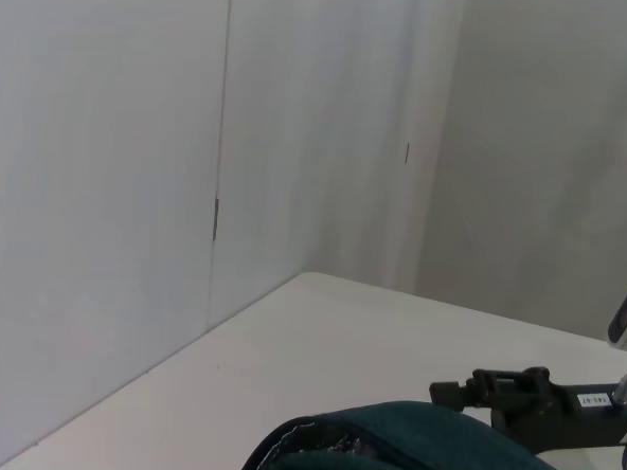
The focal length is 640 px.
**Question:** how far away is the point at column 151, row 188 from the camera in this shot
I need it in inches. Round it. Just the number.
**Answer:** 21

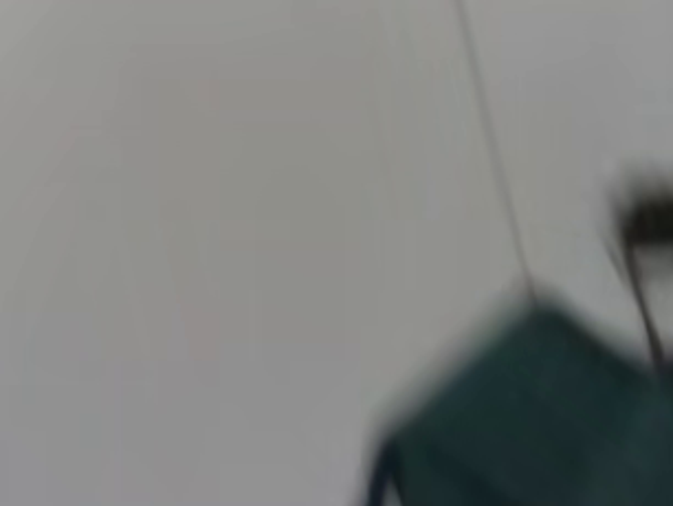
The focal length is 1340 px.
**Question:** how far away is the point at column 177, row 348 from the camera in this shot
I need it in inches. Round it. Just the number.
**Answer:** 20

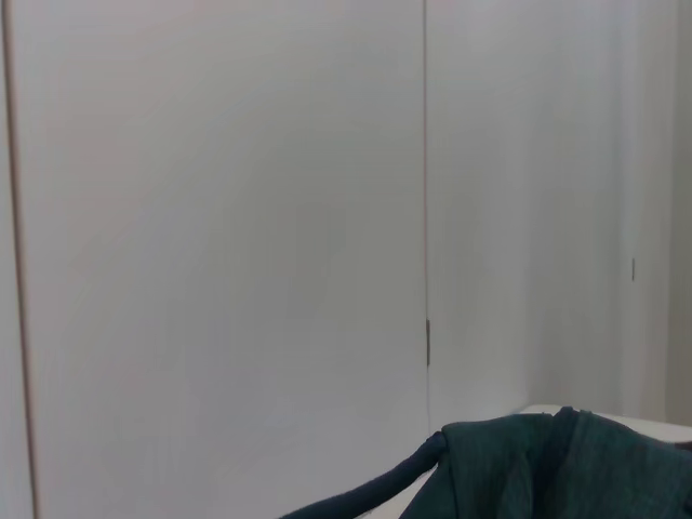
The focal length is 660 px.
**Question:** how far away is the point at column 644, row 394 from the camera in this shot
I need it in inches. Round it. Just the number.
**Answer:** 53

